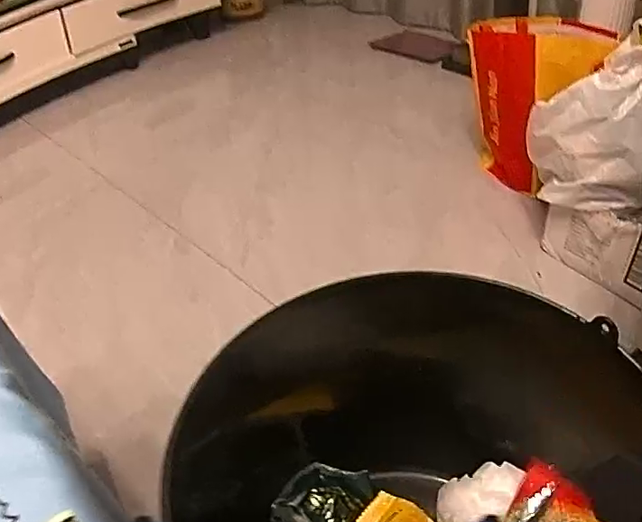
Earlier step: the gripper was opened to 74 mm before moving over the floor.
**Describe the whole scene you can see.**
You are looking down at an indoor room with a pale tiled floor. A large round black container with wrappers and a crumpled white item inside fills the lower part of the view. A low cabinet with drawers stands at the upper left, and bags and a box sit on the right.

**how far apart the round black bin at column 382, row 296 and pixel column 241, row 9**
218.5 cm

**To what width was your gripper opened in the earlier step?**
74 mm

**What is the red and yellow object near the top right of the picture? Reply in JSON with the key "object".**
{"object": "bag"}

**What's the distance to the round black bin at column 382, row 296 from the camera position?**
27.1 cm

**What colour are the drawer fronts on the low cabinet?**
The drawer fronts are white.

